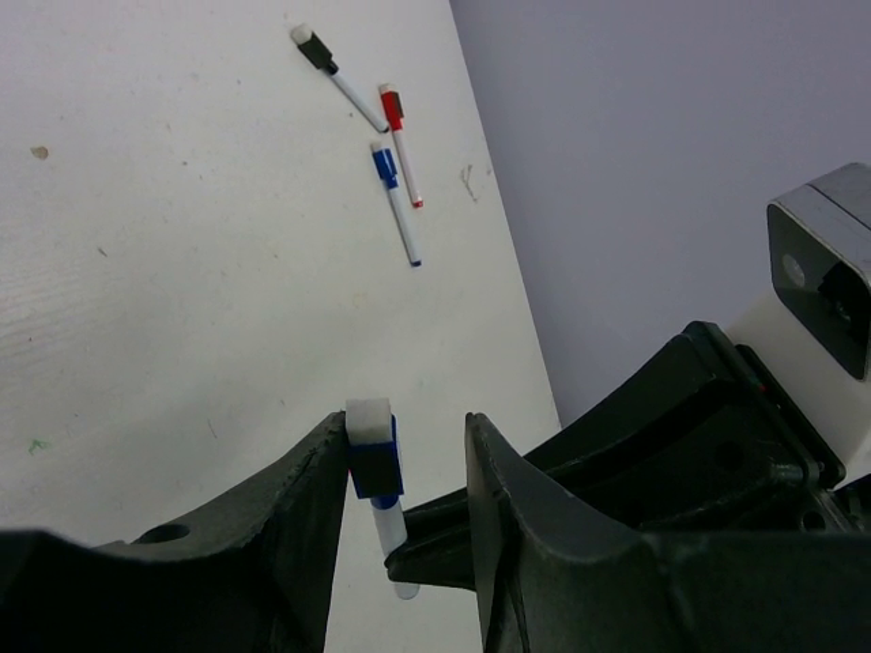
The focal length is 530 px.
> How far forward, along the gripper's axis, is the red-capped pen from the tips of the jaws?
Approx. 39.3 centimeters.
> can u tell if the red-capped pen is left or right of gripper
Left.
